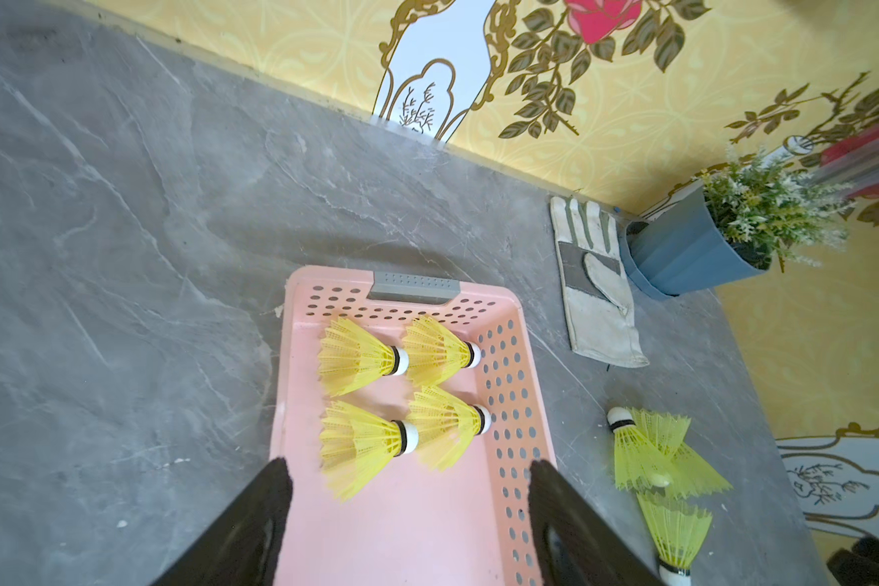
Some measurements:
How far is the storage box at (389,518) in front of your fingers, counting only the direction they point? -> 10.5 cm
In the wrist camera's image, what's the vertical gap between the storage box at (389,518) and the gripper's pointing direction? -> 19.7 cm down
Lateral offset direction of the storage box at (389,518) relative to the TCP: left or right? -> left
